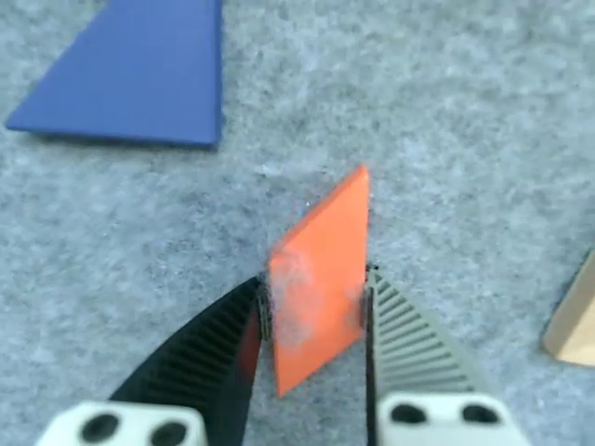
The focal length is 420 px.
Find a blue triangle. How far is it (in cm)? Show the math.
Pixel: (137, 78)
Opposite edges: (47, 72), (219, 72)
Size in pixels = 219 - 47 = 172 px
Real size ≈ 3.7 cm
Distance from the camera = focal length · real size / size in pixels = 420 · 3.7 / 172 = 9.0 cm
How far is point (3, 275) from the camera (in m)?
0.119
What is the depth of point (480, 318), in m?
0.125
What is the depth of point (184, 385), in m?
0.087
